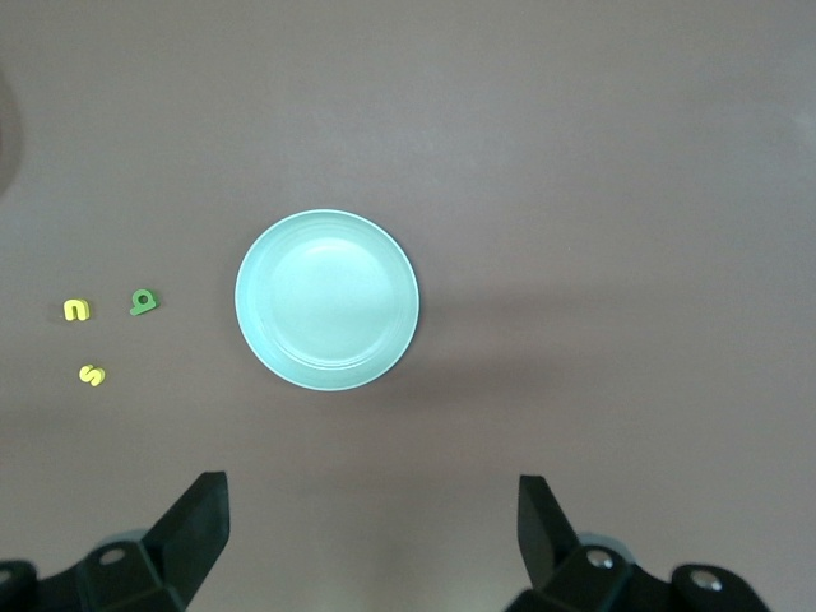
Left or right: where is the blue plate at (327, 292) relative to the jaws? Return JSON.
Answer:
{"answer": "left"}
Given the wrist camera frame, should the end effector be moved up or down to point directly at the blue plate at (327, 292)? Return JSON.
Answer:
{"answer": "up"}
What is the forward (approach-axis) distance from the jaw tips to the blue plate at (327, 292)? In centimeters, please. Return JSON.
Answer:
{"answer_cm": 39.5}
